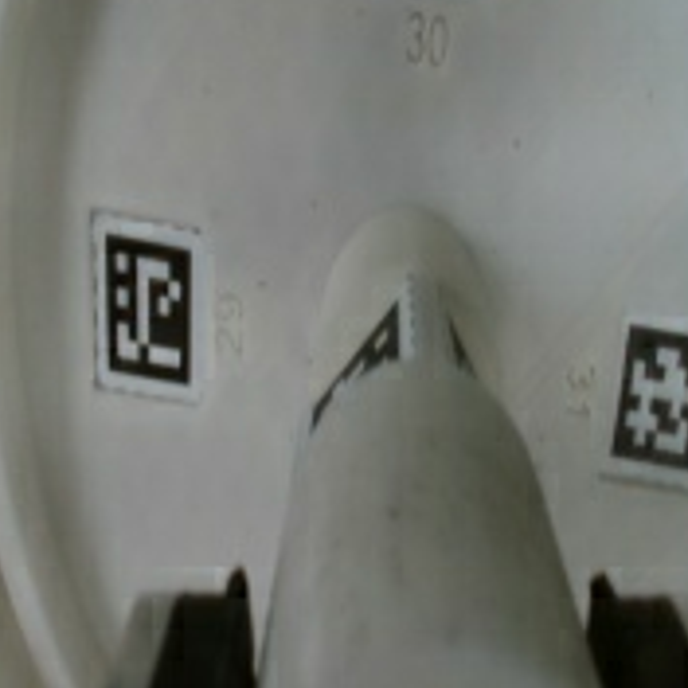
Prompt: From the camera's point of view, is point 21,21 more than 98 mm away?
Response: Yes.

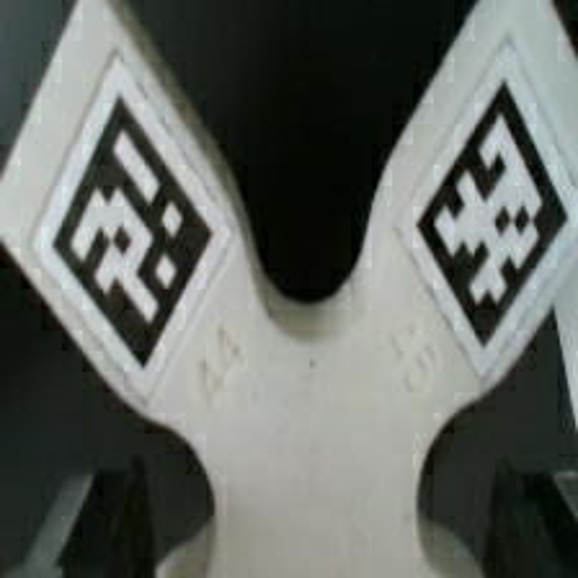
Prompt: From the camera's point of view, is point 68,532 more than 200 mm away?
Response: No.

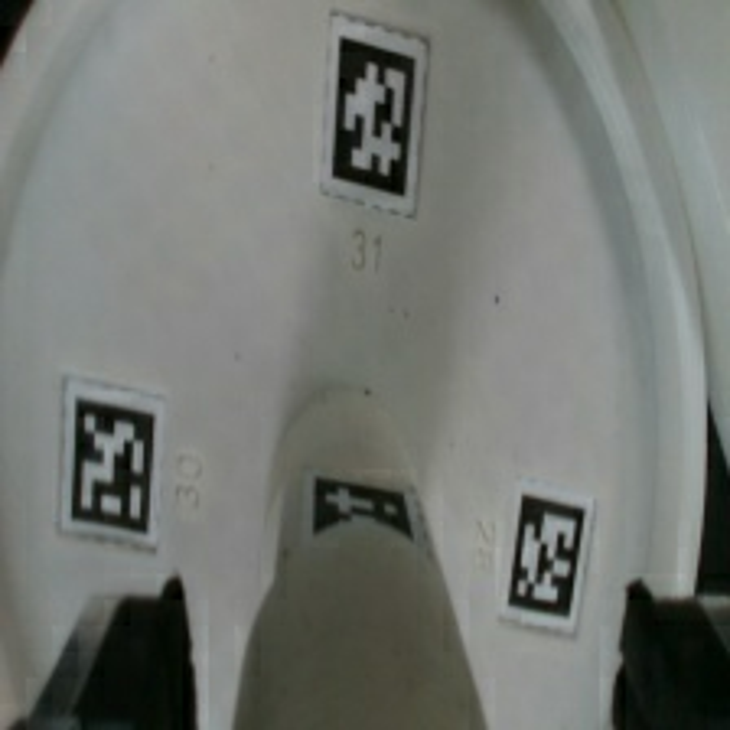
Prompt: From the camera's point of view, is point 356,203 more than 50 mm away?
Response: Yes.

